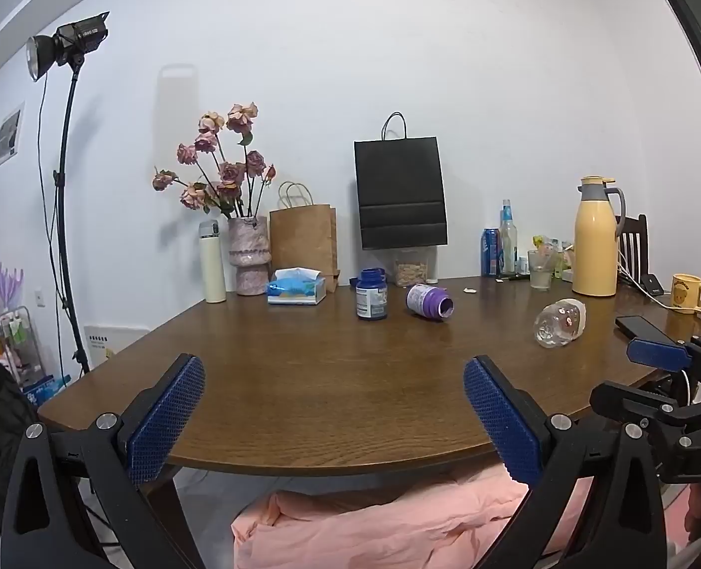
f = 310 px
Camera distance of the yellow thermos located at (596, 239)? Roughly is fine. -> Around 0.62 m.
How far from the camera would you say the point located at (428, 301) is? Roughly is fine. -> Close to 0.59 m.
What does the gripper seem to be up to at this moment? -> It is open and empty in front of the table, perhaps about to pick something up, but no clear task is under way yet.
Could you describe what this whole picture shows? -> A pair of black gripper jaws with blue textured pads reaches toward a table in a white-walled room. Along the far side are a vase of dusty pink flowers, paper bags, a tissue pack, supplement-style bottles and a yellow jug. A lamp on a tall black stand is on the left, and pink fabric lies below the table's near edge.
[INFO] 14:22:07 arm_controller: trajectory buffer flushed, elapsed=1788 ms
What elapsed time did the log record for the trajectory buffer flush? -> The log recorded an elapsed time of 1788 ms.
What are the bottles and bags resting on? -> A dark brown wooden table
Estimate the camera's range to the blue bottle located at (370, 293). Roughly is fine. -> Maybe 0.62 m.
